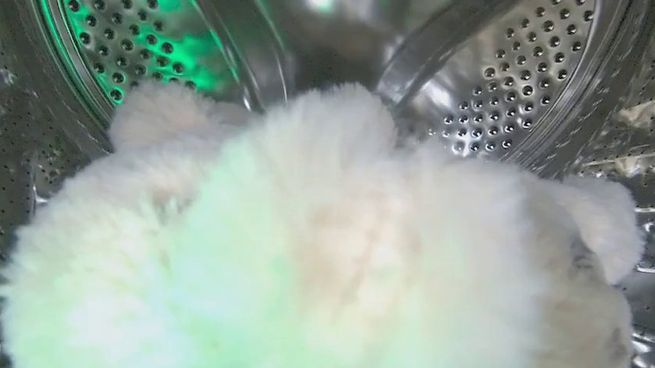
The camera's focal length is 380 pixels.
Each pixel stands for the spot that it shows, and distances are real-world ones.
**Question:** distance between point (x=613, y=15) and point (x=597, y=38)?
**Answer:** That's roughly 22 millimeters.

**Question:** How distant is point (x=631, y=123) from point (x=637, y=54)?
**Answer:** Somewhere around 62 millimeters.

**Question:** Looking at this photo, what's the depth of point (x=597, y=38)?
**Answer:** About 323 millimeters.

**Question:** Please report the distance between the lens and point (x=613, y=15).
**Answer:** Looks like 310 millimeters.

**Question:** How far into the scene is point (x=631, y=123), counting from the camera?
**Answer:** Roughly 294 millimeters.

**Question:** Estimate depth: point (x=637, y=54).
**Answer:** It's roughly 300 millimeters from the lens.

